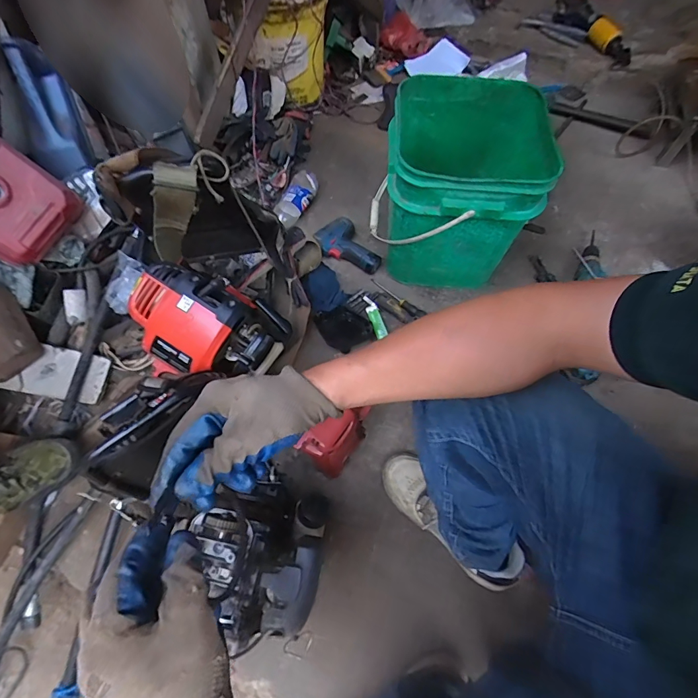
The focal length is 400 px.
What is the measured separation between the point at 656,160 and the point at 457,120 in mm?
747

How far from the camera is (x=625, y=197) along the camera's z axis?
44.57 inches

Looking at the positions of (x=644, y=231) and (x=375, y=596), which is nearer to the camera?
(x=375, y=596)

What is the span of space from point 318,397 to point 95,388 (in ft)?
2.260

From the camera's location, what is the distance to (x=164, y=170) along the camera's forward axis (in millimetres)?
478

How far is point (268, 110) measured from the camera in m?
1.202

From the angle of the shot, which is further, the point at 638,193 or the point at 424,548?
the point at 638,193

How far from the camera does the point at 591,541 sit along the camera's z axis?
380 mm

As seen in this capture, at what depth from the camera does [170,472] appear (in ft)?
0.971

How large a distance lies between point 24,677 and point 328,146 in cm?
145.9

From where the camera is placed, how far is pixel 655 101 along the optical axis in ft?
4.295

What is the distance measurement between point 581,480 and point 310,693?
22.07 inches

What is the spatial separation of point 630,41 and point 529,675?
1834mm

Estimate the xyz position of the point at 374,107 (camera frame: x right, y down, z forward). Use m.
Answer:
(0.089, -0.847, 1.392)

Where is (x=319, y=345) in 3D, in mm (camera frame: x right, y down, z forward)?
(-67, -8, 899)

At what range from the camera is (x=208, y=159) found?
54.0 centimetres

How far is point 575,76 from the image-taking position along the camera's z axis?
4.679 feet

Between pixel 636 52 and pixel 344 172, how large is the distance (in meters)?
1.096

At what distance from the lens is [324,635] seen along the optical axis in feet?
2.194

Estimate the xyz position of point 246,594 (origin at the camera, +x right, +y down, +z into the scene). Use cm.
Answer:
(-11.8, 28.3, 45.7)

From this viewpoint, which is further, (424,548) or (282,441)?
(424,548)

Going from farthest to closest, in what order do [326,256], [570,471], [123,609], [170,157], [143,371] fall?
1. [326,256]
2. [143,371]
3. [170,157]
4. [570,471]
5. [123,609]

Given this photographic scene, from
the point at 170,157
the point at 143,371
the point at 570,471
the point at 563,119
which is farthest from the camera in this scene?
the point at 563,119
